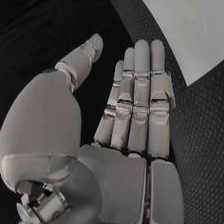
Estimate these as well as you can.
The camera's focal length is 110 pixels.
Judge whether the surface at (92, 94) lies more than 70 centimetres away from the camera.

No

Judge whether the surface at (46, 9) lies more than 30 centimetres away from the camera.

Yes

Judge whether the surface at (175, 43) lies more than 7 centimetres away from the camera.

Yes

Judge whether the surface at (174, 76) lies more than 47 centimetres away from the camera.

No

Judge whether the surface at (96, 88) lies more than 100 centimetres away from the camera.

No

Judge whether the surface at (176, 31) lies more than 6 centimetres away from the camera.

Yes

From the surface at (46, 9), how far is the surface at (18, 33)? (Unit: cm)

31.1 centimetres

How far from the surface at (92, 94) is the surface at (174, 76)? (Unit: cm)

41.2 centimetres

